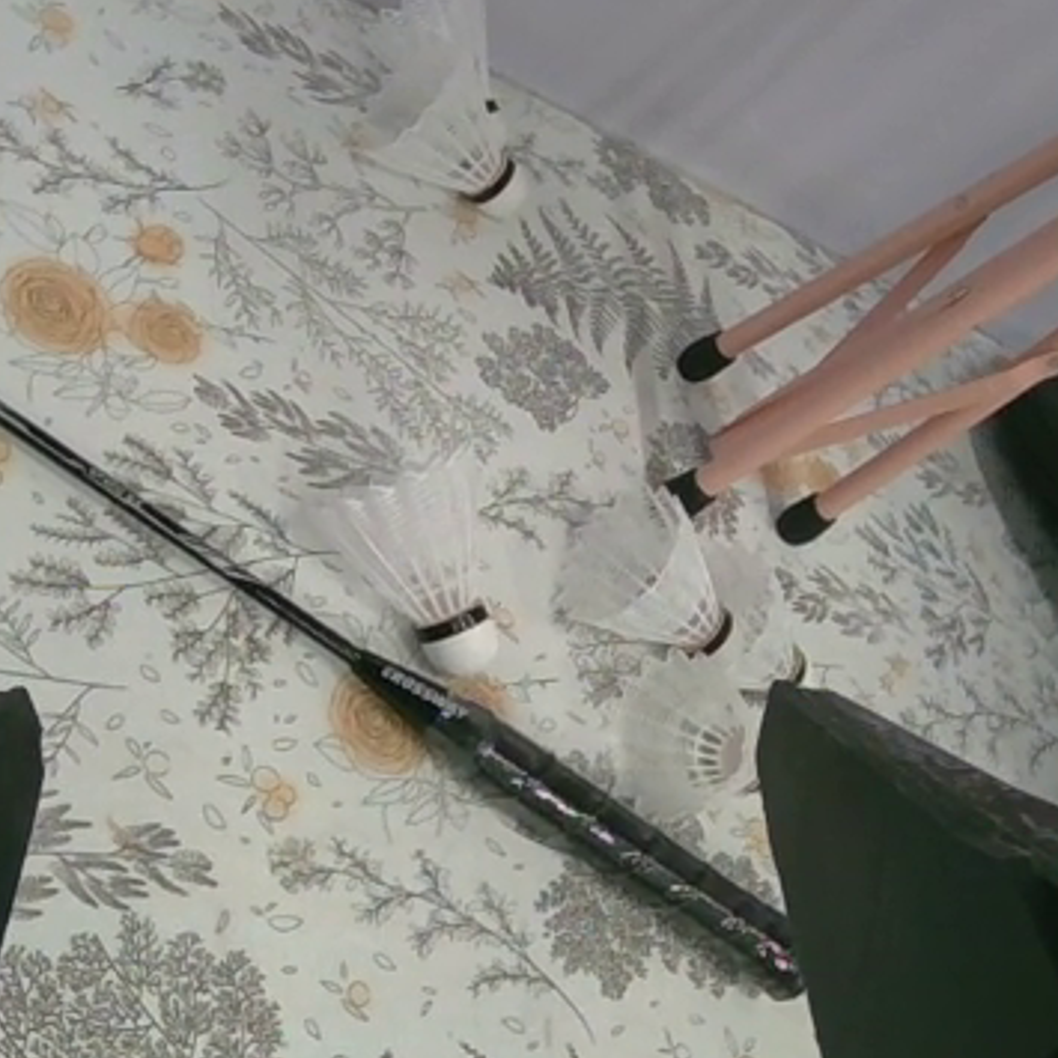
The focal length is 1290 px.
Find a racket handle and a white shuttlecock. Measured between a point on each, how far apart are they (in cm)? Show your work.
Racket handle: at (493, 749), depth ≈ 44.0 cm
White shuttlecock: at (397, 526), depth ≈ 43.6 cm
Gap in the image plane ≈ 8.3 cm
Depth gap = 44.0 - 43.6 = 0.4 cm
Distance = √(gap in the image plane² + depth gap²) = √(8.3² + 0.4²) = 8.3 cm
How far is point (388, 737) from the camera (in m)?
0.44
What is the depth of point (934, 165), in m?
0.74
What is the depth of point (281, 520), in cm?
45.9
